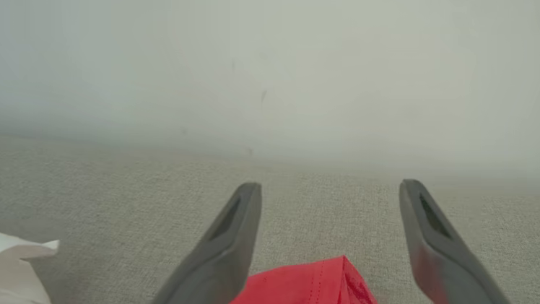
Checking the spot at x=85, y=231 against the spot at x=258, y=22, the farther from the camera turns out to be the spot at x=258, y=22.
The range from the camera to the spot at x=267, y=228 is 27.1 centimetres.
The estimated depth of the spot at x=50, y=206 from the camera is 32.5 centimetres.
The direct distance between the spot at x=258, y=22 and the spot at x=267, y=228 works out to 24.3 centimetres.
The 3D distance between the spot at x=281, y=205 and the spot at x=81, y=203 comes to 16.7 centimetres.
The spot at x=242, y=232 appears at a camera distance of 9.2 centimetres.
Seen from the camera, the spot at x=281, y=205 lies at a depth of 29.2 centimetres.
